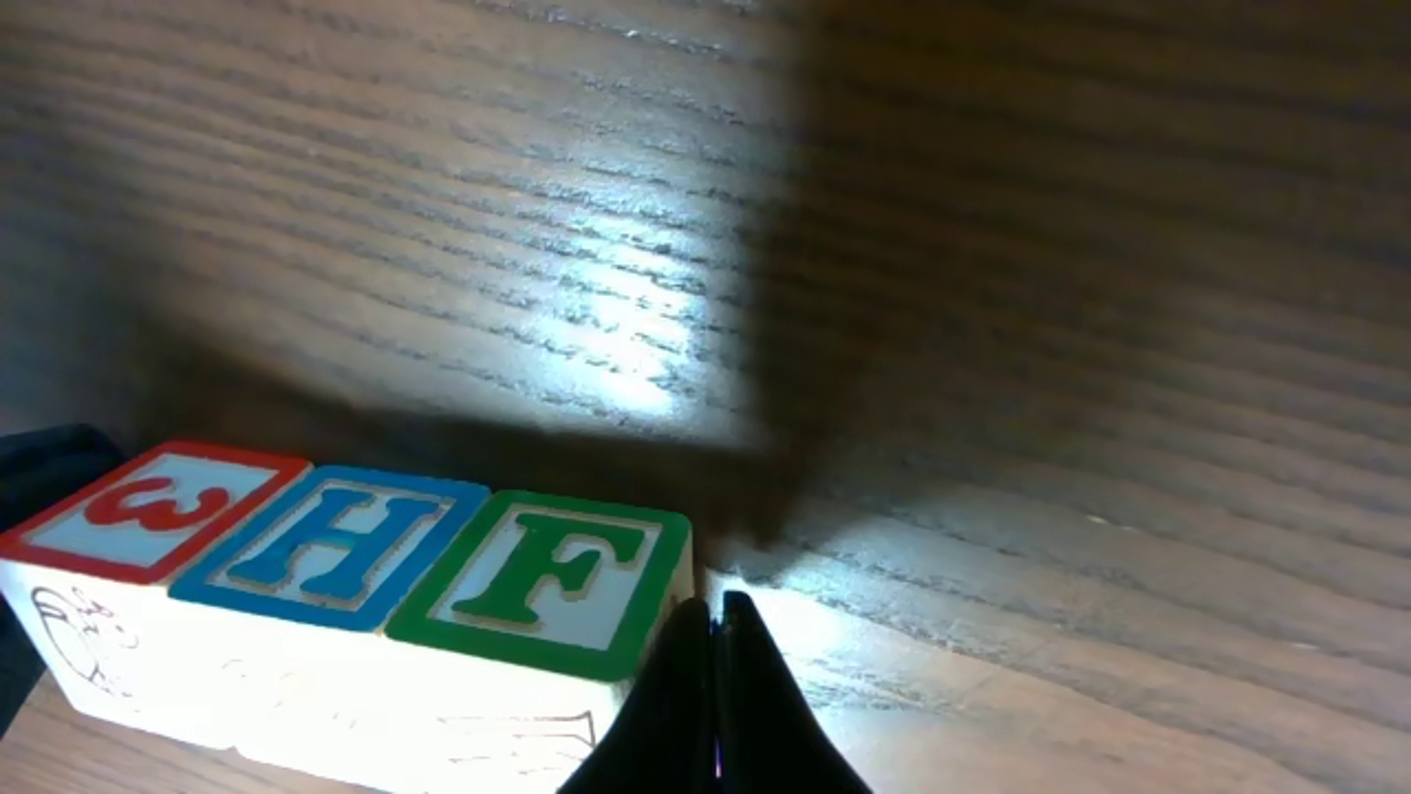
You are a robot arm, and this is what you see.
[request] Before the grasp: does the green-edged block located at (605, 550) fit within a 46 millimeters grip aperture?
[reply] yes
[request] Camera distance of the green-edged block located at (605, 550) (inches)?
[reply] The depth of the green-edged block located at (605, 550) is 3.7 inches.
